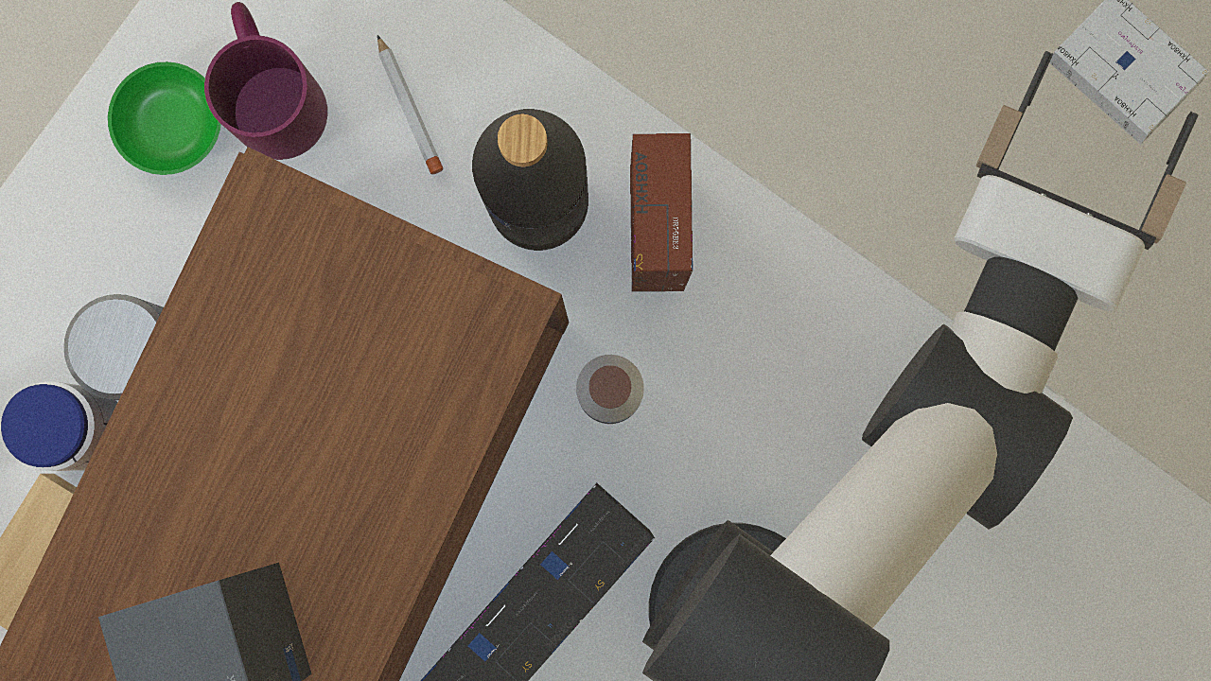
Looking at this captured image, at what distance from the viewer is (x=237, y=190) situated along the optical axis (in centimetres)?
131.3

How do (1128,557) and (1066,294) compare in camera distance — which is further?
(1128,557)

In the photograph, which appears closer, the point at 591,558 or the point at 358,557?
the point at 358,557

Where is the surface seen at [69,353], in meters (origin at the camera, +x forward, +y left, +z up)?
(1.462, 0.374, -0.009)

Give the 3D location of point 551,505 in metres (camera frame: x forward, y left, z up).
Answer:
(1.565, 0.041, -0.123)

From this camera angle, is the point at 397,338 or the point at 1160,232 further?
the point at 1160,232

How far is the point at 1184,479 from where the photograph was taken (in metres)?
2.47

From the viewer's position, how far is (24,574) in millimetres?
1524

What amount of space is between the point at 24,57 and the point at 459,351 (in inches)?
54.40

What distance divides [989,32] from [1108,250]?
3.661 feet

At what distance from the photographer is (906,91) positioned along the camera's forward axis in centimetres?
249.8

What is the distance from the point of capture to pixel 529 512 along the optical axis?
1.56 metres

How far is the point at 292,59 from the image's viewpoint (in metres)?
1.51

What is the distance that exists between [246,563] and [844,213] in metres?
1.32

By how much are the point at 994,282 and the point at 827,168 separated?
107.0 cm

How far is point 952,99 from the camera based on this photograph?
2497 mm

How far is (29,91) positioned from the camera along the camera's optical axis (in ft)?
8.20
